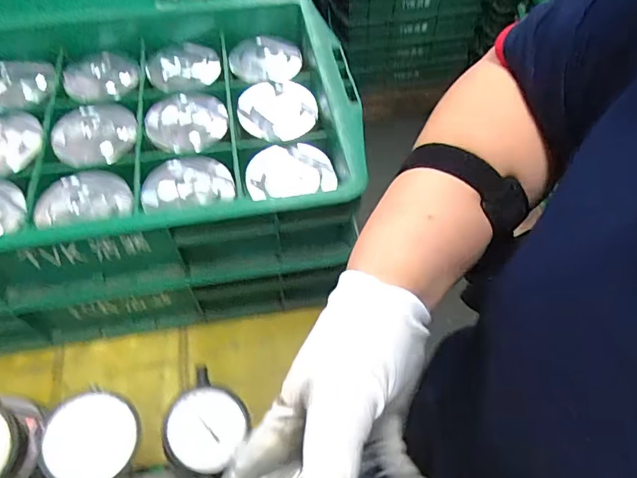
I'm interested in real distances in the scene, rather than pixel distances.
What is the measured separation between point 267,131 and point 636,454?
401mm

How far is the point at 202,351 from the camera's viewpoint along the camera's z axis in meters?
0.507

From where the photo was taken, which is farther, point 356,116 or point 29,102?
point 29,102

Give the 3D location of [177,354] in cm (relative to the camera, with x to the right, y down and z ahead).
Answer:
(-15.4, 12.5, 50.6)

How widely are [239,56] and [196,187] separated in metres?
0.204

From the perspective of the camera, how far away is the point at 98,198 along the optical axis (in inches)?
17.19

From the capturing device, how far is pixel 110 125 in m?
0.491

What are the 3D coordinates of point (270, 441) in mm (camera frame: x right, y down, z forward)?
(-23, 96, 221)

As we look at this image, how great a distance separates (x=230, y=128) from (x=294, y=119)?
73 millimetres

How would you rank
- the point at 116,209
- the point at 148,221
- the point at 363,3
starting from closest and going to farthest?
the point at 148,221, the point at 116,209, the point at 363,3

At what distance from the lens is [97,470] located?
0.885ft

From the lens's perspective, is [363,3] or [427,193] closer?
[427,193]

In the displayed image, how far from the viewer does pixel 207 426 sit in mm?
301

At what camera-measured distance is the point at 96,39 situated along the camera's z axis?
0.571 metres

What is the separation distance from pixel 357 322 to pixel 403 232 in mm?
62

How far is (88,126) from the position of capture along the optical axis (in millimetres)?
484

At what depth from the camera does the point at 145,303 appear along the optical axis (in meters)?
0.490

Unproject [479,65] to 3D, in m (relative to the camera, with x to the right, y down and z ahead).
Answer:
(0.112, -0.120, 0.322)

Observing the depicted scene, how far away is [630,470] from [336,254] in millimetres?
288

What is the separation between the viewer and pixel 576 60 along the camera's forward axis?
0.808 ft

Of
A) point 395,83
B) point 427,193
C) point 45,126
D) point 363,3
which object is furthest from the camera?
point 395,83

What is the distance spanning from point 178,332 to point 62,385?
0.126 m

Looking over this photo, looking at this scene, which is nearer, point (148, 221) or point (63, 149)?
point (148, 221)
